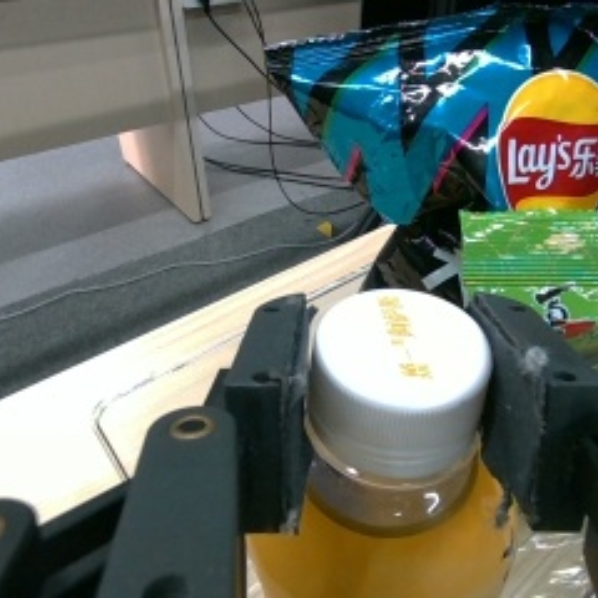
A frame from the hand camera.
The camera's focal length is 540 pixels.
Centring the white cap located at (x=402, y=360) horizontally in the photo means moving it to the left.
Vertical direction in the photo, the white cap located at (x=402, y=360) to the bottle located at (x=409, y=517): down.
